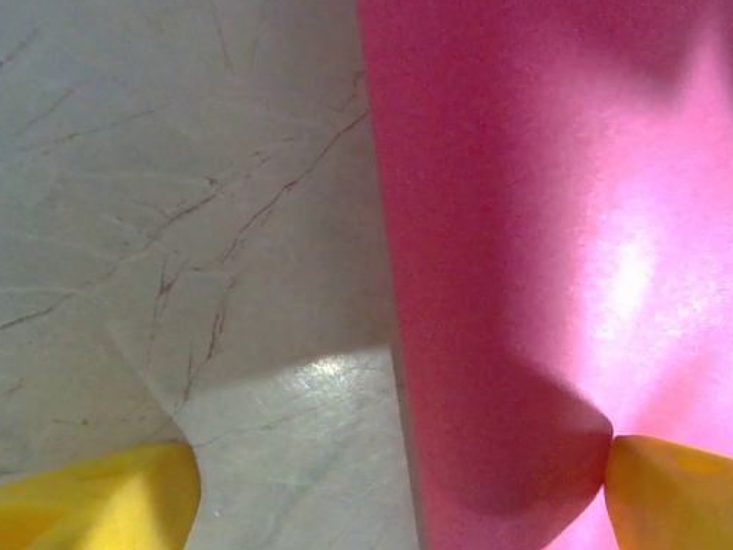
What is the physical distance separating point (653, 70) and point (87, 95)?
7.3cm

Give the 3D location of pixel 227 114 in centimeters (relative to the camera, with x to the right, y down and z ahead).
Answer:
(-1.8, -2.0, 7.2)

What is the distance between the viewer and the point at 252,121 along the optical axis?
7.3 cm

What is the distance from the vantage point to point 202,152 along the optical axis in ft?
0.24

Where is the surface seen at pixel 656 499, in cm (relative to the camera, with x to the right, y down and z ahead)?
(3.9, 3.1, 7.7)

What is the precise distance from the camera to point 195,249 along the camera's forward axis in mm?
79

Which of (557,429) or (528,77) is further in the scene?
(557,429)

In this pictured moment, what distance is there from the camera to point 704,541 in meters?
0.07

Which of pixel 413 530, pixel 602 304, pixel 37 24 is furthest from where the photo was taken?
pixel 413 530

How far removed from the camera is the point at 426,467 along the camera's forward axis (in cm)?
10.3

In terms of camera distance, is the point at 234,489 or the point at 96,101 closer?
the point at 96,101

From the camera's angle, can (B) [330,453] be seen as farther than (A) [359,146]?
Yes

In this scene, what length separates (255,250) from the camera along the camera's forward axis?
8.1 centimetres

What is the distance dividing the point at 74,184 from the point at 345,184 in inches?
1.36

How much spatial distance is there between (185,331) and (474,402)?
47mm

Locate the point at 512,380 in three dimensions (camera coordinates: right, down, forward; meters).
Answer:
(0.023, 0.017, 0.091)

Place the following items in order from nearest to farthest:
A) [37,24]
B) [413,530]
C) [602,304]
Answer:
[37,24]
[602,304]
[413,530]

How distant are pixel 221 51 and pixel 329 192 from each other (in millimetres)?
23

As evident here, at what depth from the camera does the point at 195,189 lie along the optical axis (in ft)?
0.25

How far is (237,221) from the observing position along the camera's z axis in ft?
0.26

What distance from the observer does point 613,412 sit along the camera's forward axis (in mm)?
98

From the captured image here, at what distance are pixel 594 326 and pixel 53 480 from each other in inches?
3.19

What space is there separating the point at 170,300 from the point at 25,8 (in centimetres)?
4.0
